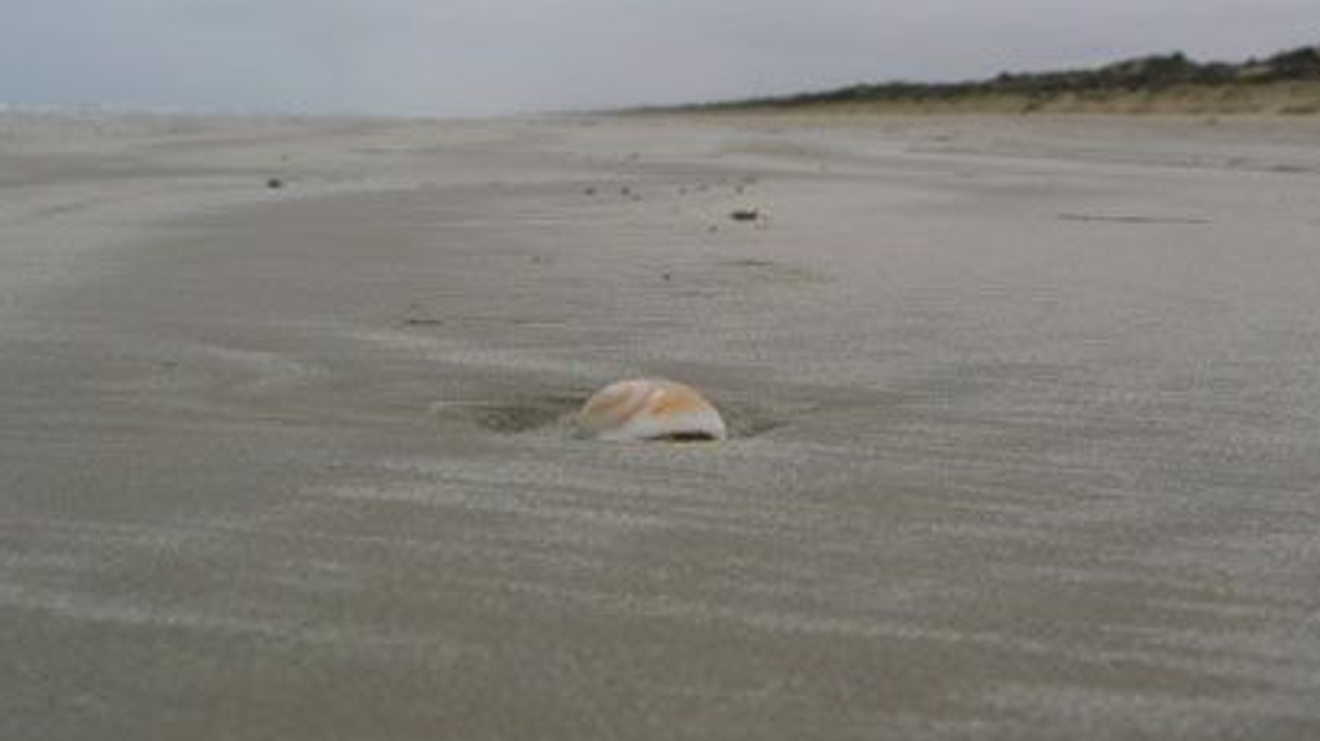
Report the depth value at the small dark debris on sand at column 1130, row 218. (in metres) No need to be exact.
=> Approx. 4.04 metres.
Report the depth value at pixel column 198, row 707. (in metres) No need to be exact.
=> Approx. 1.66 metres.
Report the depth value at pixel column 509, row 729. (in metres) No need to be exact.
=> Approx. 1.65 metres.
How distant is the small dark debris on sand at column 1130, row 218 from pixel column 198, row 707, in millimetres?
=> Approx. 2618 millimetres.
